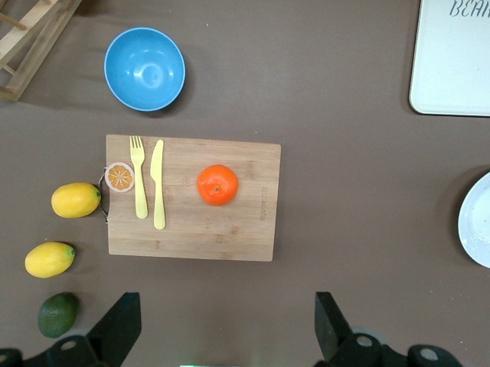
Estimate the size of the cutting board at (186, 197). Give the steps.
Actual size ~ 32.3 cm
Edge pixels: (109, 194), (276, 202)
Size in the image = sqrt((276 - 109)**2 + (202 - 194)**2) = 167 px
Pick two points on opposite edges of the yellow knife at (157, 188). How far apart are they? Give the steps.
Actual size ~ 16.6 cm
Edge pixels: (156, 143), (158, 229)
Size in the image = sqrt((158 - 156)**2 + (229 - 143)**2) = 86 px
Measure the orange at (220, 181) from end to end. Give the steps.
Actual size ~ 7.2 cm
Edge pixels: (200, 196), (234, 173)
Size in the image = sqrt((234 - 200)**2 + (196 - 173)**2) = 41 px
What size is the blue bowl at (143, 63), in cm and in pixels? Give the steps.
Actual size ~ 13.8 cm
Edge pixels: (144, 27), (144, 111)
Size in the image = 111 - 27 = 84 px
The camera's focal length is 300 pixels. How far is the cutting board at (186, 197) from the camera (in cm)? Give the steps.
Depth = focal length * actual size / size in the image = 300 * 32.3 / 167 = 58.0 cm
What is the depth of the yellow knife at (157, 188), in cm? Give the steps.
Depth = focal length * actual size / size in the image = 300 * 16.6 / 86 = 57.9 cm
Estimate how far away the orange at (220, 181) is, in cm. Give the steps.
Depth = focal length * actual size / size in the image = 300 * 7.2 / 41 = 52.7 cm
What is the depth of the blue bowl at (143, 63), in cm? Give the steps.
Depth = focal length * actual size / size in the image = 300 * 13.8 / 84 = 49.3 cm
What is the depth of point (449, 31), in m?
0.557
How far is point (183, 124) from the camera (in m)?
0.567
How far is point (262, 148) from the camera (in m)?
0.569
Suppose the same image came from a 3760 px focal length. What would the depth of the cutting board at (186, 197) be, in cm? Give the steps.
Depth = focal length * actual size / size in the image = 3760 * 32.3 / 167 = 727.2 cm
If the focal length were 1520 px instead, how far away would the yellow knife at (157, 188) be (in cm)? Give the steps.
Depth = focal length * actual size / size in the image = 1520 * 16.6 / 86 = 293.4 cm
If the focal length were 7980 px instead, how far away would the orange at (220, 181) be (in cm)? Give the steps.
Depth = focal length * actual size / size in the image = 7980 * 7.2 / 41 = 1401.4 cm
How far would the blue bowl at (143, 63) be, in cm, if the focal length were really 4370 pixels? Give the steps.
Depth = focal length * actual size / size in the image = 4370 * 13.8 / 84 = 717.9 cm
